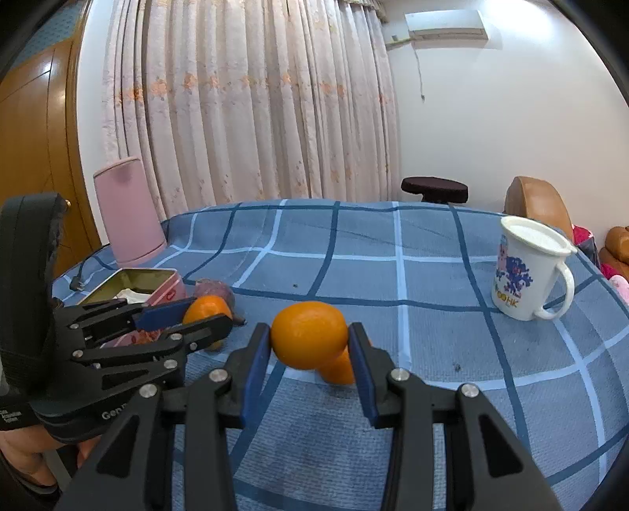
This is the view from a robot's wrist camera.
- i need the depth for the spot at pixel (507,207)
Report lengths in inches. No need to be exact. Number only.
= 51
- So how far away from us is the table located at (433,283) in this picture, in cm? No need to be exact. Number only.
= 27
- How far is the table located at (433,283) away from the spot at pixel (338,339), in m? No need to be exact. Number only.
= 0.21
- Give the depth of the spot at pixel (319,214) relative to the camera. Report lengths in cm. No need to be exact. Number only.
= 41
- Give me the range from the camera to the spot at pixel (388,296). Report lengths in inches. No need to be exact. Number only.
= 10
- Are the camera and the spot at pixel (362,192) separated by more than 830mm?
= yes
